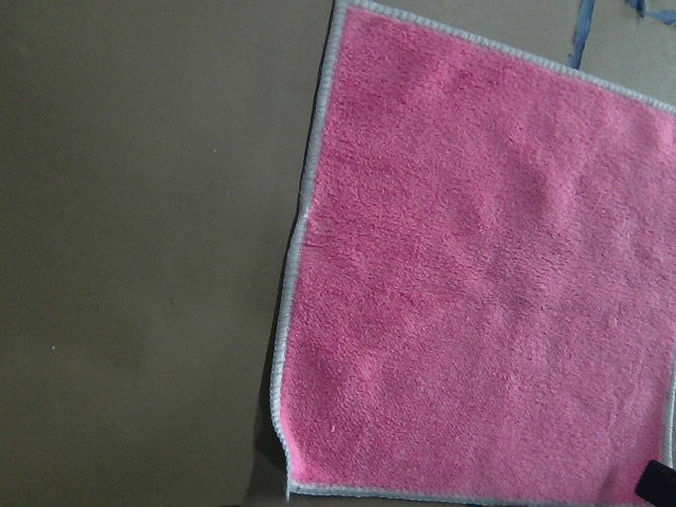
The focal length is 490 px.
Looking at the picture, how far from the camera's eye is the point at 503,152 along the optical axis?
0.856 ft

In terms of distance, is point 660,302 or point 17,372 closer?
point 17,372

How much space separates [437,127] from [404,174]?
31 mm

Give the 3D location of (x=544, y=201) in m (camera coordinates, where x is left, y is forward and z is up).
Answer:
(-0.112, 0.268, 0.030)

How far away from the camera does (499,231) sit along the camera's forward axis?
0.856ft

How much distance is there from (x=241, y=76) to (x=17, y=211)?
11.2 centimetres

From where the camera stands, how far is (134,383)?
0.709 feet

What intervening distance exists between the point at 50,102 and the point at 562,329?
276mm

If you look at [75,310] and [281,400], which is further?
[281,400]

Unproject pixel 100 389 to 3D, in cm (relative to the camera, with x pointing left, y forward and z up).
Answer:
(10.3, 21.2, -5.8)

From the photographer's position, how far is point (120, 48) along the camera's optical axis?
0.699 ft

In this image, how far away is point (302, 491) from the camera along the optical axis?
233mm

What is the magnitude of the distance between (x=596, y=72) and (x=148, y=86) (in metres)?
0.242

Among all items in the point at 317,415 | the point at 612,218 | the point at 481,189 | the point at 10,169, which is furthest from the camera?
the point at 612,218

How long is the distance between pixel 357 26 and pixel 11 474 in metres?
0.252

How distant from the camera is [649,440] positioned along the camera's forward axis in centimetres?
29.2

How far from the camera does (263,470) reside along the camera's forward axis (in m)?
0.231

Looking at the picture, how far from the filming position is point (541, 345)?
270mm

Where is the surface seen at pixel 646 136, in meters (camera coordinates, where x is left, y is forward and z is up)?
(-0.181, 0.288, 0.070)

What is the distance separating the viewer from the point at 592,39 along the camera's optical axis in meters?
0.279

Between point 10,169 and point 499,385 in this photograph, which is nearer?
point 10,169

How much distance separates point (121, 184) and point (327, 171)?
0.303ft

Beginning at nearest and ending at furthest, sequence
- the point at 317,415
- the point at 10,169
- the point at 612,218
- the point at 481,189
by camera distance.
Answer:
the point at 10,169
the point at 317,415
the point at 481,189
the point at 612,218
